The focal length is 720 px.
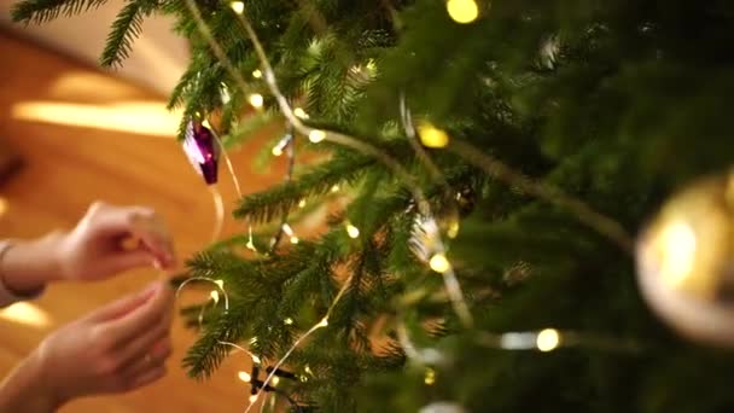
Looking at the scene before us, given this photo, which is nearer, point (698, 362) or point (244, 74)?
point (698, 362)

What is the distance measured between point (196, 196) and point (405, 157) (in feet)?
3.60

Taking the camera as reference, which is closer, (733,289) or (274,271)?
(733,289)

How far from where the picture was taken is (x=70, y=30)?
1.81 m

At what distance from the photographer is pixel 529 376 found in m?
0.41

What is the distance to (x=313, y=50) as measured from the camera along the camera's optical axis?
2.59 ft

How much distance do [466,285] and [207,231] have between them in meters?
1.07

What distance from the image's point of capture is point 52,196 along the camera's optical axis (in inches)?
63.7

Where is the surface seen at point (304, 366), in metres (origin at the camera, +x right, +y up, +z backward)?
(-0.07, -0.18, -0.78)

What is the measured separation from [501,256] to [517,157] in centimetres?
19

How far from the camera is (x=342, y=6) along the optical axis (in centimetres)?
74

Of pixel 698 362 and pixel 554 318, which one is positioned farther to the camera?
pixel 554 318

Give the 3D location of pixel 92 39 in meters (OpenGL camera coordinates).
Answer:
(-0.69, 0.42, -1.80)

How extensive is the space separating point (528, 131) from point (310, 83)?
275 millimetres

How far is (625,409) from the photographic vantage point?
1.32 ft

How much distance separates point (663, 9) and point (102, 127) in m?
1.54

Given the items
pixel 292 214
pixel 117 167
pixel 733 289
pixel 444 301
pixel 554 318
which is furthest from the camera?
pixel 117 167

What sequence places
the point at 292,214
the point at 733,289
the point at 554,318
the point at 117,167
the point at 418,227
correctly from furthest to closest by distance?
the point at 117,167, the point at 292,214, the point at 418,227, the point at 554,318, the point at 733,289

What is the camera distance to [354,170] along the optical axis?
24.6 inches

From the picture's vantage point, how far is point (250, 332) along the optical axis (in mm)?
755

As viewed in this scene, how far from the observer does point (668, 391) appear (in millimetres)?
344

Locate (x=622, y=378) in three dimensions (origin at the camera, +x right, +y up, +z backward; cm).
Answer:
(14, -10, -40)

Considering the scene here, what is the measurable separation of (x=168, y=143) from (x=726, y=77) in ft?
4.96
